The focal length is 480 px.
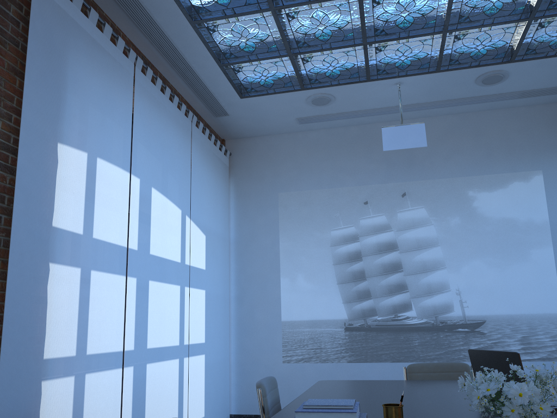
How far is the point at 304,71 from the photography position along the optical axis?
5.38 meters

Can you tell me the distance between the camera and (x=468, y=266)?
242 inches

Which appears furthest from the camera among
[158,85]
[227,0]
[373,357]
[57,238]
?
[373,357]

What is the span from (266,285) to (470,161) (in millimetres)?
3202

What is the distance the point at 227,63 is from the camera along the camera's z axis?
5.17 m

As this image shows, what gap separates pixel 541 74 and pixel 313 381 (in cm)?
463

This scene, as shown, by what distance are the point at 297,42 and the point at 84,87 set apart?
217cm

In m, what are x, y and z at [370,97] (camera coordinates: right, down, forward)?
(1.15, -1.63, 6.01)

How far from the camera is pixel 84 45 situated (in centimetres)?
376

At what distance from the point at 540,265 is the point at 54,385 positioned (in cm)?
550

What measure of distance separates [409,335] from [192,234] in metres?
3.01

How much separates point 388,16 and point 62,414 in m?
4.22

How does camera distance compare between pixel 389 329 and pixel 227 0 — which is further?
pixel 389 329

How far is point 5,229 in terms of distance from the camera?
295cm

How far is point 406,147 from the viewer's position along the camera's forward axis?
5.28 metres

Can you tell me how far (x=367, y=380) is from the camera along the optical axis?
372cm

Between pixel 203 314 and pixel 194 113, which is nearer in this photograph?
pixel 203 314

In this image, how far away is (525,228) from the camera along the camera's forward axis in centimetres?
607

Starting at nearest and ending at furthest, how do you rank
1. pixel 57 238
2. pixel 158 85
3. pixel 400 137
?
pixel 57 238, pixel 158 85, pixel 400 137

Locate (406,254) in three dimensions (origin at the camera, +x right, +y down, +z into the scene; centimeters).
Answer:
(168, 34, 634)

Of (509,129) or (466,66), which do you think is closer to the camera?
(466,66)

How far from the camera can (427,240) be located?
6.32 m

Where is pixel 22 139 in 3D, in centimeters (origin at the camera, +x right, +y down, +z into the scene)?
(-161, -56, 303)
